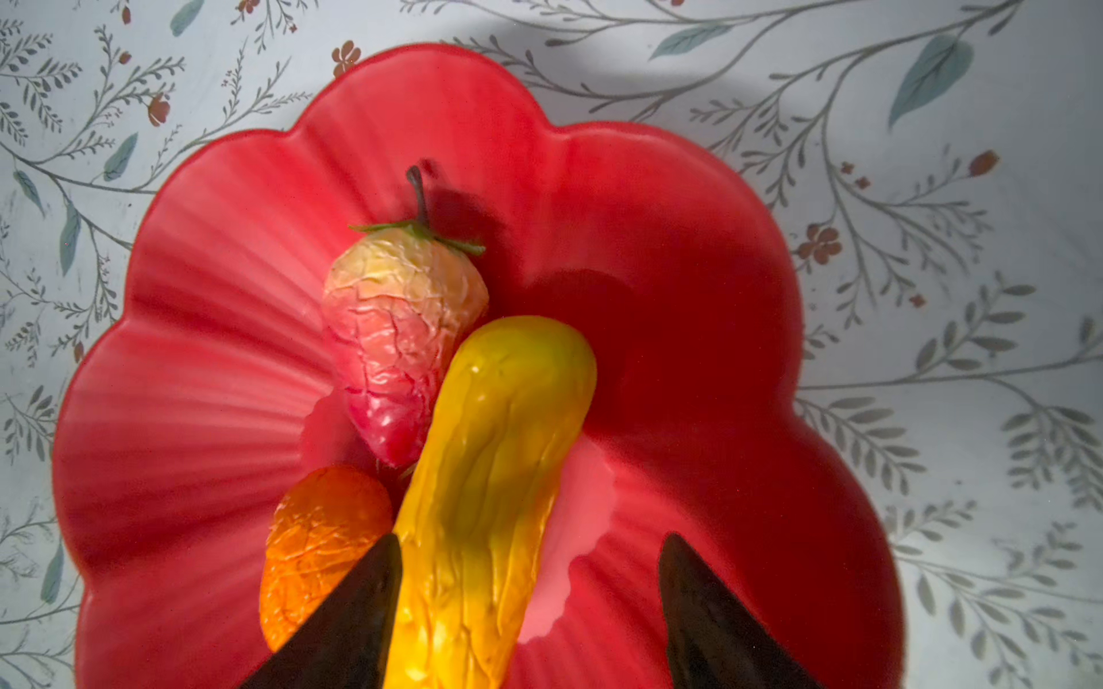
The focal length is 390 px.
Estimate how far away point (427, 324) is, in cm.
11.2
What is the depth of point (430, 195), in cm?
13.8
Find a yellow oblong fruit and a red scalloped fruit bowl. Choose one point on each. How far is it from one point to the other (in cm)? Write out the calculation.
Yellow oblong fruit: at (515, 398), depth ≈ 10.4 cm
Red scalloped fruit bowl: at (633, 242), depth ≈ 11.2 cm
Offset across the image ≈ 5.3 cm
Depth offset = 11.2 - 10.4 = 0.8 cm
Straight-line distance = sqrt(offset across the image^2 + depth offset^2) = sqrt(5.3^2 + 0.8^2) = 5.4 cm
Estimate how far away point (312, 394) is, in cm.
17.1
